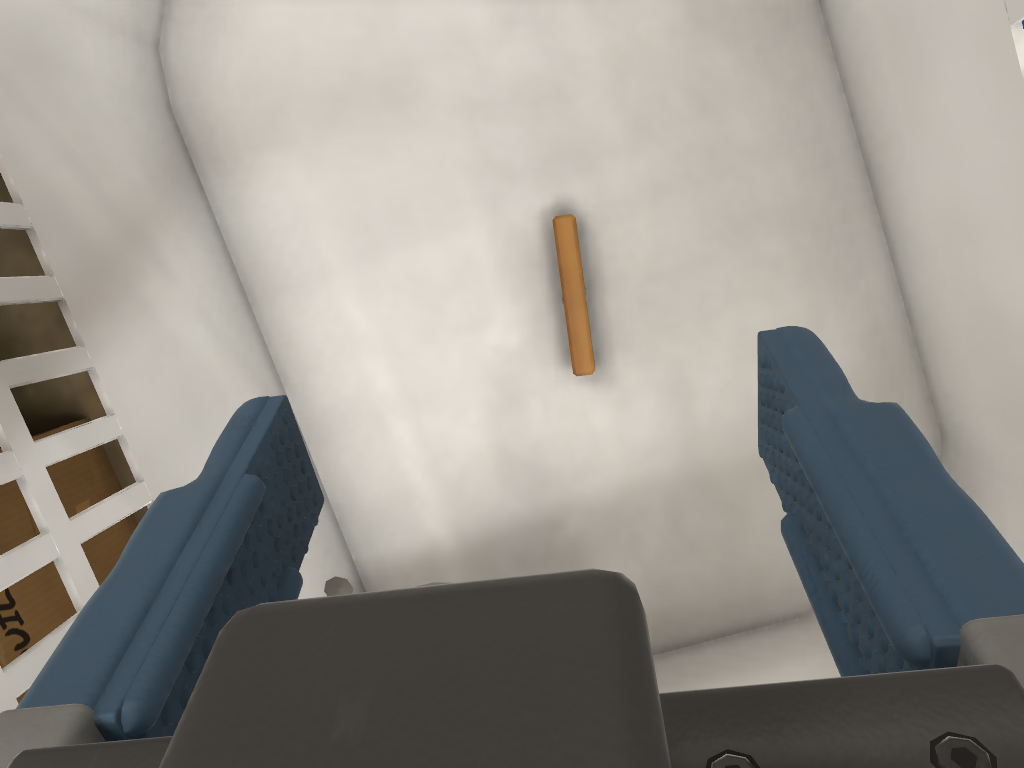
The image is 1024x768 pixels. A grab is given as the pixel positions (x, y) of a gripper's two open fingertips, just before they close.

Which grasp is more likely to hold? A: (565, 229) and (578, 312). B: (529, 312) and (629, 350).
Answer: B

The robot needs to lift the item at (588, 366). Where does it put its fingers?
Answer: [[538, 298], [610, 288]]

